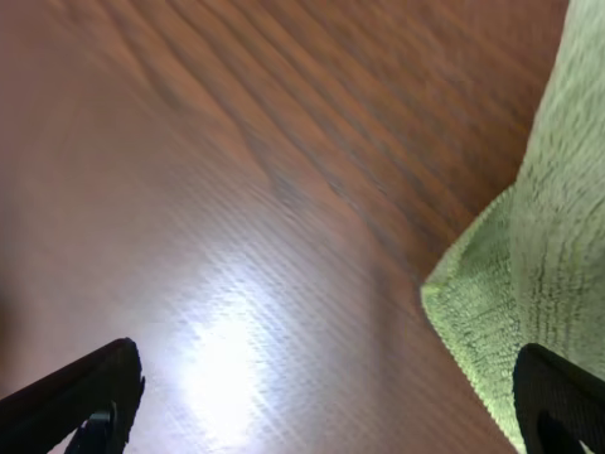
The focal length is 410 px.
distance left right from fingers to the cloth at (582, 271)? [cm] Reply in plain English.

Just about 9.9 cm right.

